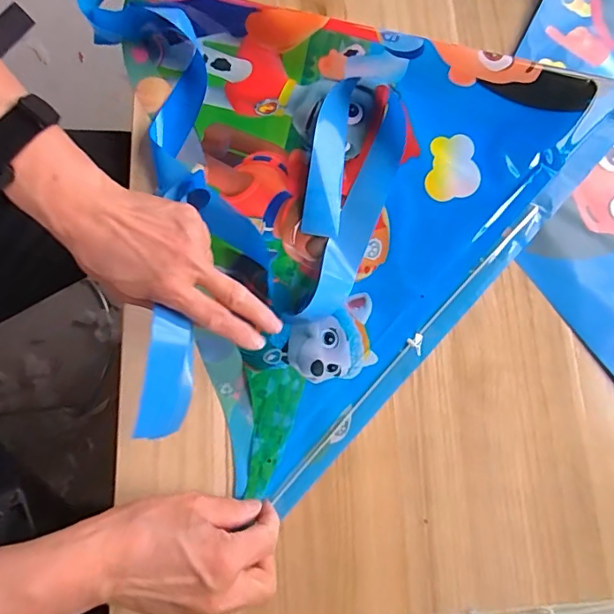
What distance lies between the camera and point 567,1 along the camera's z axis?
0.492m

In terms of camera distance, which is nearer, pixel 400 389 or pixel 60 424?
pixel 400 389

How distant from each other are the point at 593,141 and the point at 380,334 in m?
0.279

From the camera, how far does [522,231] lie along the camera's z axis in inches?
18.24

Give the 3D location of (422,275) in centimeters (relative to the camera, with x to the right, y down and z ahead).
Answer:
(10.1, -3.1, 45.3)

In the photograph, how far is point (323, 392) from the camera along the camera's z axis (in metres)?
0.437

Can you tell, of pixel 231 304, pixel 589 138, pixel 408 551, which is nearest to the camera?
pixel 231 304

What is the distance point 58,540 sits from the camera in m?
0.313

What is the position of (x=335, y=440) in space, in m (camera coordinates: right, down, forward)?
(0.023, 0.104, 0.432)

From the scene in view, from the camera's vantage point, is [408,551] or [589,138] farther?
[589,138]

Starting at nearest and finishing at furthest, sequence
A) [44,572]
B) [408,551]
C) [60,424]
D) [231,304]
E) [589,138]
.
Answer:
1. [44,572]
2. [231,304]
3. [408,551]
4. [589,138]
5. [60,424]

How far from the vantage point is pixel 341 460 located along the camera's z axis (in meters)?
0.436

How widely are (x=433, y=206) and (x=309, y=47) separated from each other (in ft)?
0.639

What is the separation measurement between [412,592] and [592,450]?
18.7cm

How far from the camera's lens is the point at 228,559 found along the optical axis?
344 mm

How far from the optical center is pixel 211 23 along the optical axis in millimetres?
459

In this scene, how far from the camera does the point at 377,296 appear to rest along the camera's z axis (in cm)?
45.1

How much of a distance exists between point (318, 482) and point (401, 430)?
0.259 ft

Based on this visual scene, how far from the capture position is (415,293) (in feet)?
1.478

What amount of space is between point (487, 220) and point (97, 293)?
2.322 ft

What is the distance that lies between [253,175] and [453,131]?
0.195 metres

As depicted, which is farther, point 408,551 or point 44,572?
point 408,551

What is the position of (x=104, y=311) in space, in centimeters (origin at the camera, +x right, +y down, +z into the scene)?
(-36.5, 0.3, 92.2)
